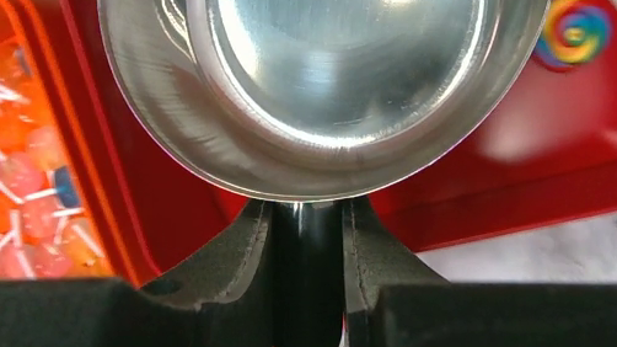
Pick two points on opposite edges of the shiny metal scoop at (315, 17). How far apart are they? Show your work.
Real span ≈ 11.3 cm
Edges: (101, 17), (542, 17)
Apparent span = 542 - 101 = 441 px
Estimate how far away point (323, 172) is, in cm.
12.3
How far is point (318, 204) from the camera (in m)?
0.124
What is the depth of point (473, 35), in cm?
12.8
